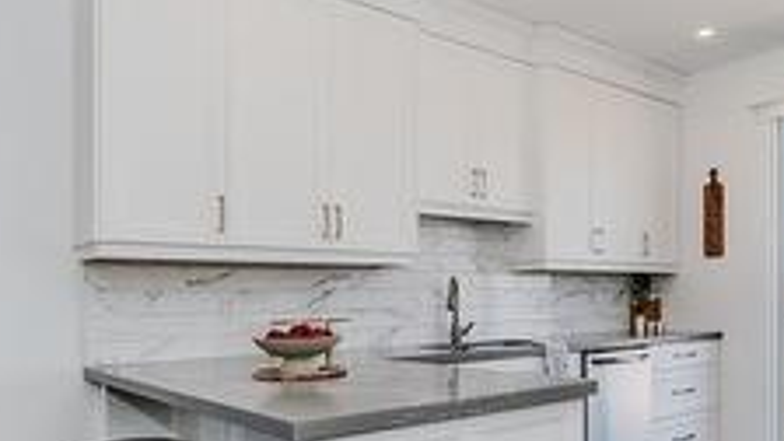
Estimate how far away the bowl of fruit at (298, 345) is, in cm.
243.6
